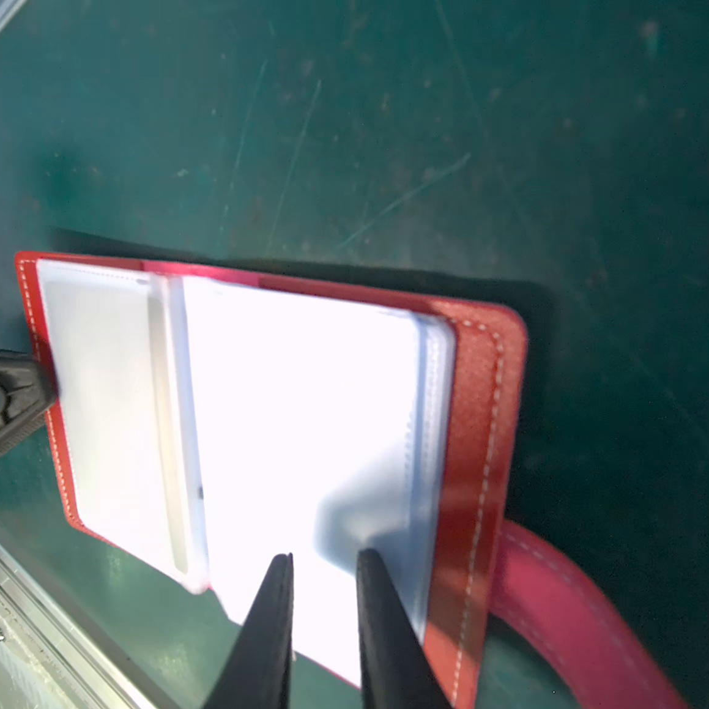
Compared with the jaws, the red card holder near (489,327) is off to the right.
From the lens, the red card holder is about 0.07 metres away.
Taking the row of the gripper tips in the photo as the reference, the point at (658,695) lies below it.
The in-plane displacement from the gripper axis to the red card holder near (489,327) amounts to 0.03 metres right and 0.06 metres up.
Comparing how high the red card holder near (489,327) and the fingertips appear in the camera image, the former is higher.
